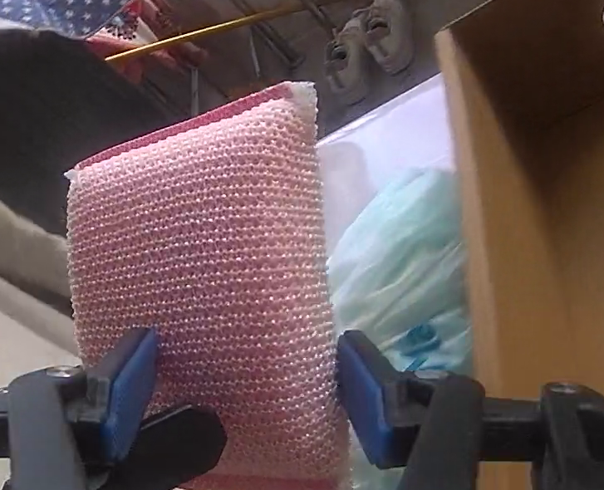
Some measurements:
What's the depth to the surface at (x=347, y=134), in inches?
The camera sees the surface at (x=347, y=134) at a depth of 23.9 inches.
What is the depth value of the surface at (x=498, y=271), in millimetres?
The z-distance from the camera to the surface at (x=498, y=271) is 274 millimetres.
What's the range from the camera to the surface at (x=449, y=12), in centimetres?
Looking through the camera, the surface at (x=449, y=12) is about 138.1 centimetres away.
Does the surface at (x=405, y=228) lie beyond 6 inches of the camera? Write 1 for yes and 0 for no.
1
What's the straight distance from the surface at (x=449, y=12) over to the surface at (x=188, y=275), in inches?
Taking depth into account, the surface at (x=449, y=12) and the surface at (x=188, y=275) are 55.6 inches apart.
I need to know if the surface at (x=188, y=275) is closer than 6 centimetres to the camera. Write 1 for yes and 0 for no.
0
